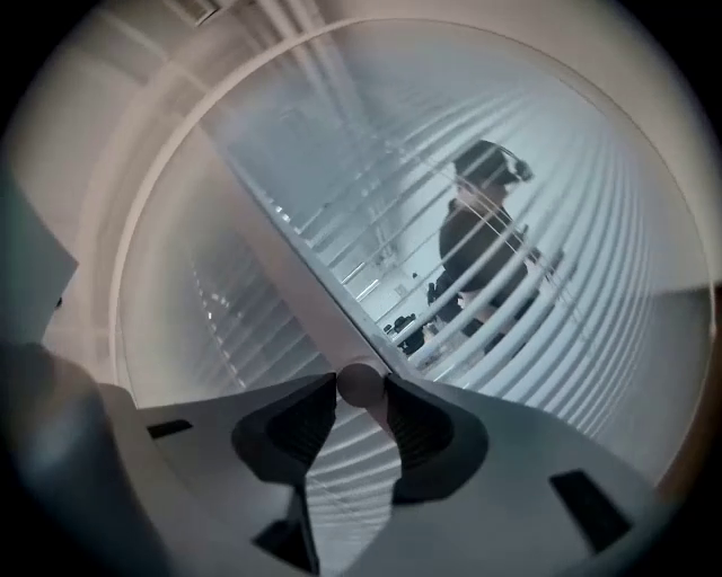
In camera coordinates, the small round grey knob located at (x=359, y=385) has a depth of 10.0 centimetres.
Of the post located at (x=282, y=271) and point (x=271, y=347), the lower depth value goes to the post located at (x=282, y=271).
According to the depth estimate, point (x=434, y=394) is 6.7 centimetres from the camera.
